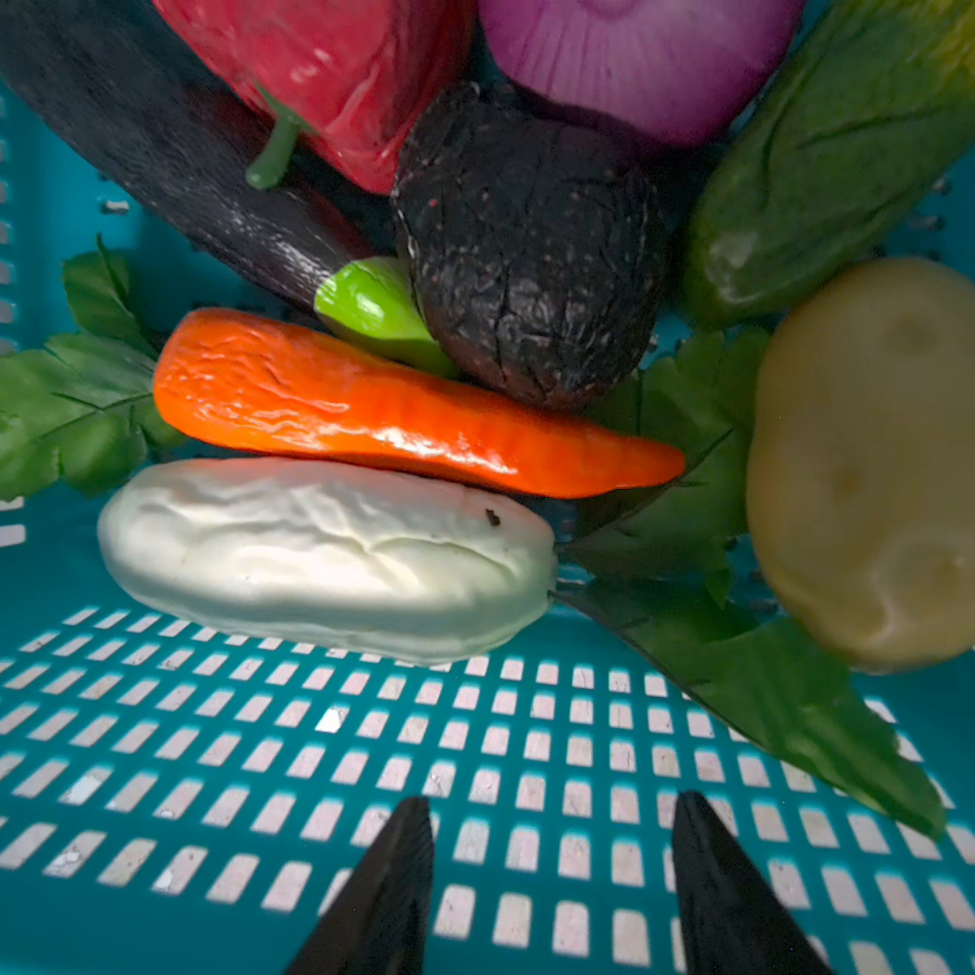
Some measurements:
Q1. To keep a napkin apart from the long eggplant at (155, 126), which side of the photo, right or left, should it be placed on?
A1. Right.

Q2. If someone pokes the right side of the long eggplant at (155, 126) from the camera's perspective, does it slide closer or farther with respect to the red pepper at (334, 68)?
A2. Farther.

